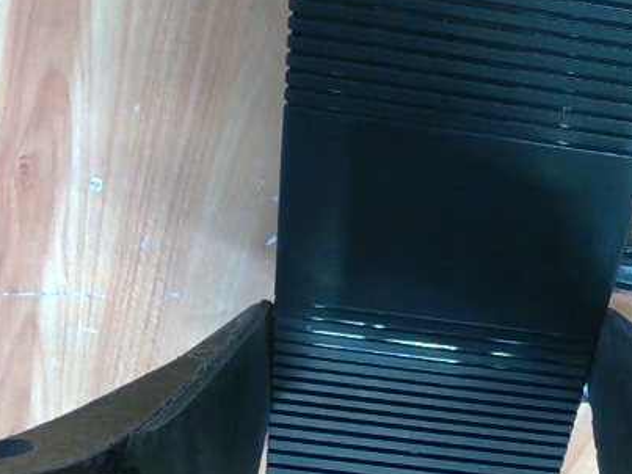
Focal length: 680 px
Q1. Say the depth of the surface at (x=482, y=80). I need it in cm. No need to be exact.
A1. 11 centimetres.

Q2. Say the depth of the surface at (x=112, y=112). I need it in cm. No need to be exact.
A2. 15 centimetres.

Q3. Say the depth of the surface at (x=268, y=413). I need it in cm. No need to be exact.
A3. 13 centimetres.

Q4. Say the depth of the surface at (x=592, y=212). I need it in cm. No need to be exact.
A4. 11 centimetres.

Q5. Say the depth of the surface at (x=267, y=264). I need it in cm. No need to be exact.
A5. 16 centimetres.

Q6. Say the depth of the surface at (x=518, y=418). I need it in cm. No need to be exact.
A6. 13 centimetres.

